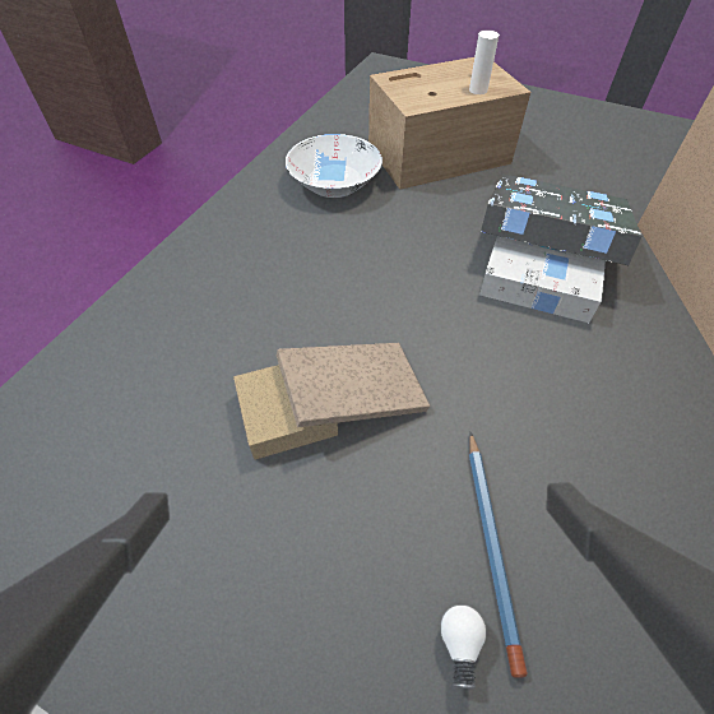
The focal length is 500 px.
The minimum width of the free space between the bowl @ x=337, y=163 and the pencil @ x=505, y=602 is 27.6 cm.
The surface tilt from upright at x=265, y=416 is 90 deg.
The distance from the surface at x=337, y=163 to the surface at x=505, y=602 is 46.3 cm.
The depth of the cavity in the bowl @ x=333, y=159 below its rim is 2.4 cm.
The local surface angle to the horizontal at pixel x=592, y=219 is 18 deg.
